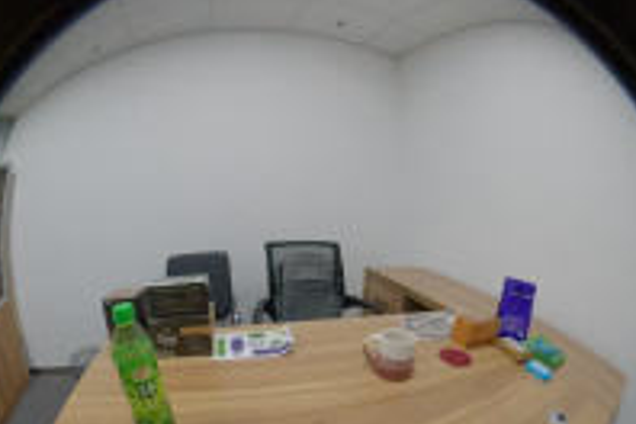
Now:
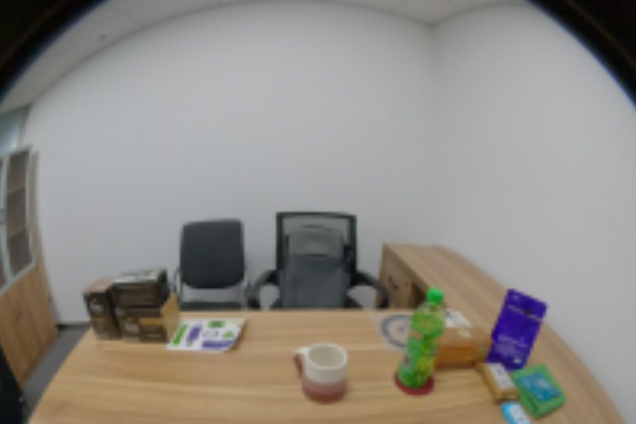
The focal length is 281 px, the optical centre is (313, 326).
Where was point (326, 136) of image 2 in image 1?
[303, 170]
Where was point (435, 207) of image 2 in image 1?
[404, 232]
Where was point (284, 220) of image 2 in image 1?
[273, 249]
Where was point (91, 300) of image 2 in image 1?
[113, 309]
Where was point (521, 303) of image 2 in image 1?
[517, 287]
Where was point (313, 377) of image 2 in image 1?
[392, 355]
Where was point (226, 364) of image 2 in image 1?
[289, 365]
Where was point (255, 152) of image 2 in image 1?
[237, 186]
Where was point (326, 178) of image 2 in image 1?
[304, 210]
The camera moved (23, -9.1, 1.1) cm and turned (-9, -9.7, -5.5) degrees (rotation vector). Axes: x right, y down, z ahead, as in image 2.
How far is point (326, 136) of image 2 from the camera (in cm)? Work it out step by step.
Same point in image 1: (303, 170)
Lens distortion: too large to triangulate
Estimated depth ≈ 140.6 cm
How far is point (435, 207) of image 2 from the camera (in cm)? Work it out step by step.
Same point in image 1: (404, 232)
Lens distortion: too large to triangulate
Estimated depth ≈ 161.3 cm
